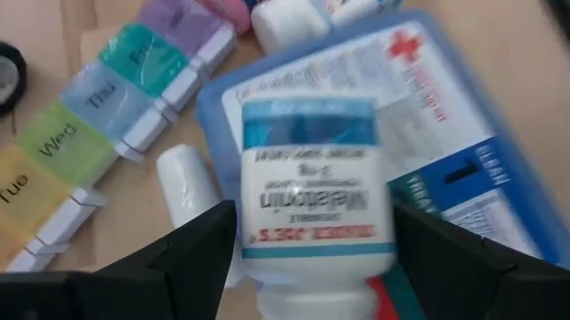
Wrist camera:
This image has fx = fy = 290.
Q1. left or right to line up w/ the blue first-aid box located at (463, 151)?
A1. right

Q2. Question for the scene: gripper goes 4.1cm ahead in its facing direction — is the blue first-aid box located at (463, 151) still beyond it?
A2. no

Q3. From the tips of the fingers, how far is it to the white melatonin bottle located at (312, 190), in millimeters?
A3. 26mm

